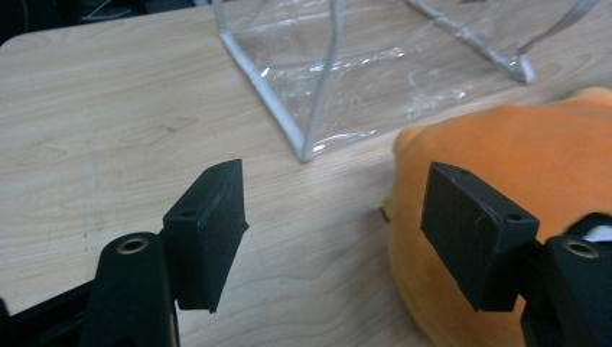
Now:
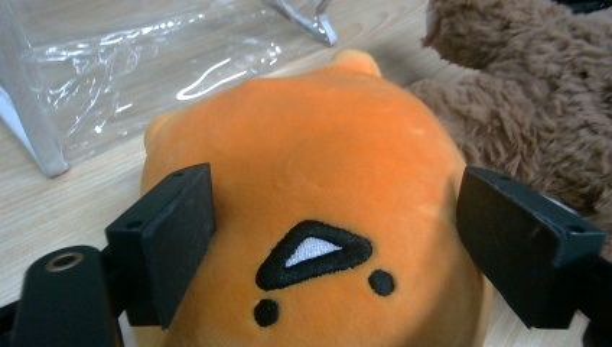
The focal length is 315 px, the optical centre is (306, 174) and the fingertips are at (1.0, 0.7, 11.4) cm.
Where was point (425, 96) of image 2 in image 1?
out of view
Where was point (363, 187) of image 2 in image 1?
out of view
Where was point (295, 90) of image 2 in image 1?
[556, 116]
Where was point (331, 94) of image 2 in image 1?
[599, 122]
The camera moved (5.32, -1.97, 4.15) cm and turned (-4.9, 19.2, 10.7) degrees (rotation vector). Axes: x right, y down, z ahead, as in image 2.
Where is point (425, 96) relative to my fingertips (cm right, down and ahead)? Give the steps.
Match in image 1: out of view, so can't triangulate
Depth by eye ≈ 17.1 cm
Right of the camera = (x − centre x) × depth ÷ focal length = (425 − 306) × 17.1 ÷ 315 = 6.5 cm
Down from the camera = (y − centre y) × depth ÷ focal length = (96 − 174) × 17.1 ÷ 315 = -4.2 cm
Offset = (right, down, depth) − fingertips = (6.5, -4.2, 17.1) − (1.0, 0.7, 11.4) = (5.5, -4.9, 5.7) cm
Between the fingers? no
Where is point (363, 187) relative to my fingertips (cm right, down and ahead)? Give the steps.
Match in image 1: out of view, so can't triangulate
Depth by eye ≈ 8.9 cm
Right of the camera = (x − centre x) × depth ÷ focal length = (363 − 306) × 8.9 ÷ 315 = 1.6 cm
Down from the camera = (y − centre y) × depth ÷ focal length = (187 − 174) × 8.9 ÷ 315 = 0.4 cm
Offset = (right, down, depth) − fingertips = (1.6, 0.4, 8.9) − (1.0, 0.7, 11.4) = (0.6, -0.3, -2.5) cm
Between the fingers? maybe
